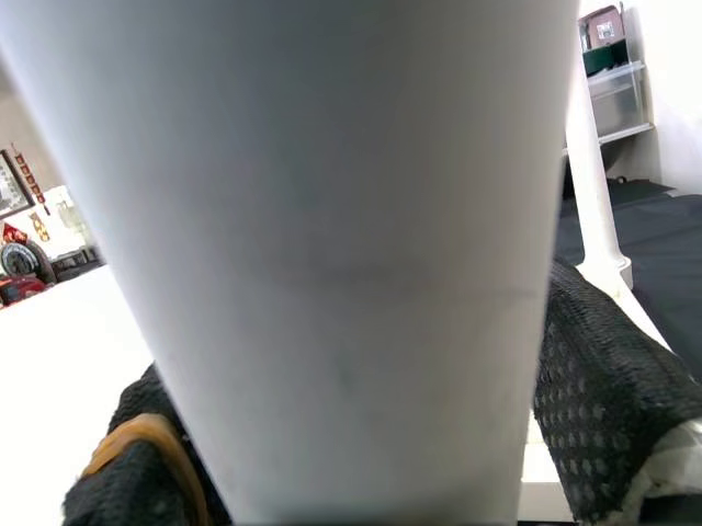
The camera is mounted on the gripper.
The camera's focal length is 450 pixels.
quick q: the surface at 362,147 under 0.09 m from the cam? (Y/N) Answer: Y.
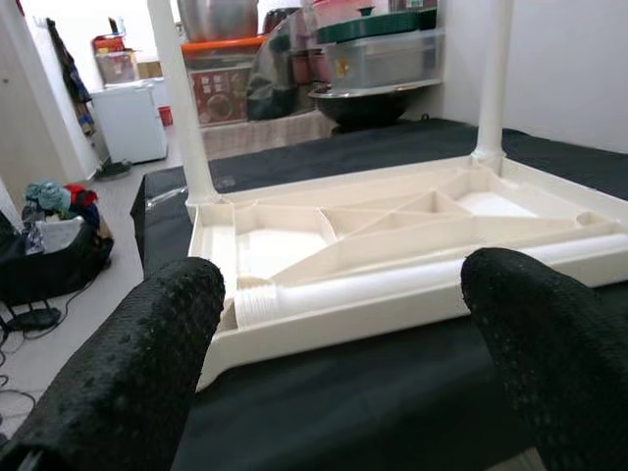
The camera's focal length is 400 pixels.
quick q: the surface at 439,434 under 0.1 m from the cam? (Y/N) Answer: N.
